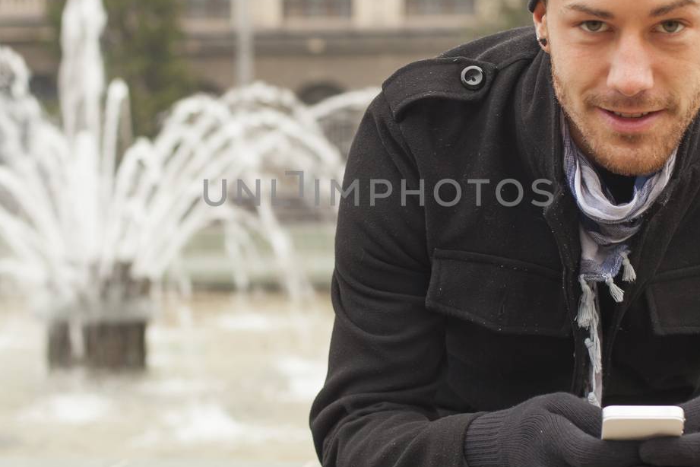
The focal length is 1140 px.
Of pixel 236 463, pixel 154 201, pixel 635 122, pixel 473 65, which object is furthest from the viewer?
pixel 154 201

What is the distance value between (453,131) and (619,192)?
1.04 feet

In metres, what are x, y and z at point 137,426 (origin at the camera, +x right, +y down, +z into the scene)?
(-1.10, 0.99, 5.96)

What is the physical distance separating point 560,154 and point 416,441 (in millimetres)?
541

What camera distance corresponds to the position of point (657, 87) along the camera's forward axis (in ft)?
5.86

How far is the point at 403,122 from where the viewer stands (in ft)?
6.73

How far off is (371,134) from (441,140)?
0.13 meters

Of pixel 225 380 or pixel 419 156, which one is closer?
pixel 419 156

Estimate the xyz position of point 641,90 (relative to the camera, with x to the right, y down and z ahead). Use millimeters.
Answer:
(457, -224, 1772)

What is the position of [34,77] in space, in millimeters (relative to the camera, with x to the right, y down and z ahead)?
(-7282, -3611, 26361)

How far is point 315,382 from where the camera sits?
6993 mm

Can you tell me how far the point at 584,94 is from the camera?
1.83 meters

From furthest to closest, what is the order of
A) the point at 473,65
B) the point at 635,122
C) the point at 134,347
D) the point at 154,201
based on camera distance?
the point at 154,201, the point at 134,347, the point at 473,65, the point at 635,122

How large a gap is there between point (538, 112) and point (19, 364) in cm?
627

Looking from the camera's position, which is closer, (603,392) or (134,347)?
(603,392)

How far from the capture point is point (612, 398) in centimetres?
210

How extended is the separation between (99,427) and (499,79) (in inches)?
169

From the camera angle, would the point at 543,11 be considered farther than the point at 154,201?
No

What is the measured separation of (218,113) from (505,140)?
18.2 metres

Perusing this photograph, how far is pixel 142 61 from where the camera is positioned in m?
22.2

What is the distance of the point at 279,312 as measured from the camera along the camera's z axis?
1025 centimetres

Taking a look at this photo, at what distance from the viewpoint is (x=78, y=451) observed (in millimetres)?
5481

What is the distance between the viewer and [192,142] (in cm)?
1186
